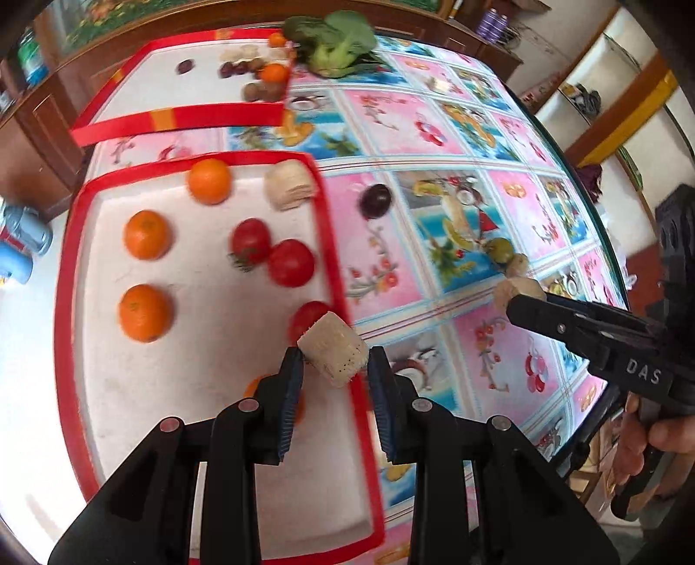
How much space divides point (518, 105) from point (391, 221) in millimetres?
584

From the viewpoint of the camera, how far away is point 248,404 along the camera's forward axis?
7.7 cm

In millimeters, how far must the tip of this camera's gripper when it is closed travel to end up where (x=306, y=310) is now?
40

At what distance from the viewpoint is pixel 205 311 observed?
164 mm

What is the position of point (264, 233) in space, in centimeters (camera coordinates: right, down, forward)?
(-4.5, -3.3, 16.6)

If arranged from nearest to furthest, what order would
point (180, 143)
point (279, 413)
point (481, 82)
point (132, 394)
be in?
point (279, 413), point (132, 394), point (180, 143), point (481, 82)

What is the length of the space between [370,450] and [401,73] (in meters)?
0.49

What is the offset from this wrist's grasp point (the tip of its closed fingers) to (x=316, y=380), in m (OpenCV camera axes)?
(-0.012, 0.028, 0.038)

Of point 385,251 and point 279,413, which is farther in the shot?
point 385,251

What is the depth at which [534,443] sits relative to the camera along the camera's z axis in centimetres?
17.8

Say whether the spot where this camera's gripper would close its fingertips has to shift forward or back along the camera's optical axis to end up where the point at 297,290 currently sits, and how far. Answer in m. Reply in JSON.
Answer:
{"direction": "forward", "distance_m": 0.054}

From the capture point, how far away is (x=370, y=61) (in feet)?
0.89

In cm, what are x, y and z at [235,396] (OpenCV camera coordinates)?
(-6.3, 7.1, 15.2)

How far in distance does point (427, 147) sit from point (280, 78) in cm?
18.7

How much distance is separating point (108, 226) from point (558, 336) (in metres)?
0.33

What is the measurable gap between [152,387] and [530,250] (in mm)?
390

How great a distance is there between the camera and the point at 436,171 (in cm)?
25.5

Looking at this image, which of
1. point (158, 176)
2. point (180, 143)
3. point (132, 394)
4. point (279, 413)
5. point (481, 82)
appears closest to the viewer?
point (279, 413)

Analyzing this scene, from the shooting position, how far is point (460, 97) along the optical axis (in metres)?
0.34

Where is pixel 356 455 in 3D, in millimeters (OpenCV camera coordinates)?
(15, 117, 157)

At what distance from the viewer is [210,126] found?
8.65 inches

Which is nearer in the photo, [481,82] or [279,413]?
[279,413]

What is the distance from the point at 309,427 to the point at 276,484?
1.92 inches

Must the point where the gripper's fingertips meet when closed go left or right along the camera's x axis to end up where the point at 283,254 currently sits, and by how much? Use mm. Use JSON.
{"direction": "left", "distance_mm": 31}

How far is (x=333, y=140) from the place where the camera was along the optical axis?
0.791ft

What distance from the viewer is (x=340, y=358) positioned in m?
0.11

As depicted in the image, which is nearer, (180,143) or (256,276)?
(256,276)
